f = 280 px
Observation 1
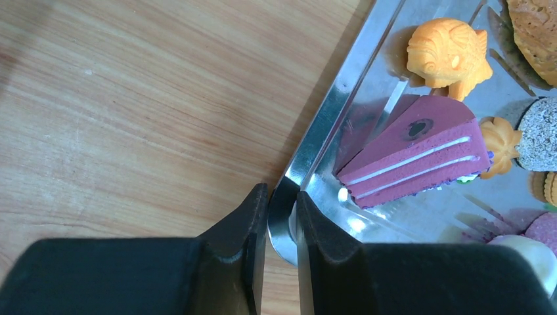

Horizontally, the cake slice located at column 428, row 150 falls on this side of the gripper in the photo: right
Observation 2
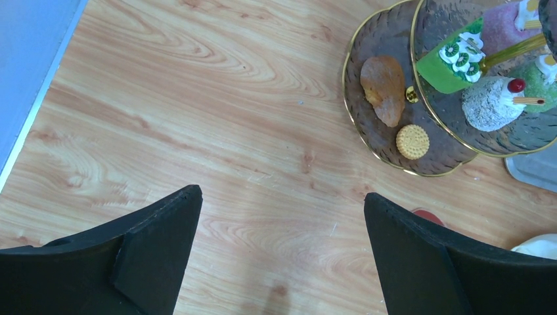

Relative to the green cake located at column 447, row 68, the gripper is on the left.
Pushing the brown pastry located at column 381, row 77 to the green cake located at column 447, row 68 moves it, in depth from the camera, closer
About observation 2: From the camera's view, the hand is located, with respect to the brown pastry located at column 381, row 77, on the left.
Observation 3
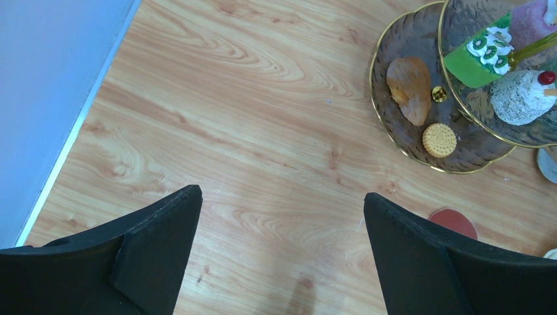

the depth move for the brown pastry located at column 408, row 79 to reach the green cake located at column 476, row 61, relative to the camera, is closer
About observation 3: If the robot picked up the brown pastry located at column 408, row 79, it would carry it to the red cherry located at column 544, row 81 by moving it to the right in the frame.
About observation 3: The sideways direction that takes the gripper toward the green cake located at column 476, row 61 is right.
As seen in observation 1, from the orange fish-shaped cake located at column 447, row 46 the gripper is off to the left.
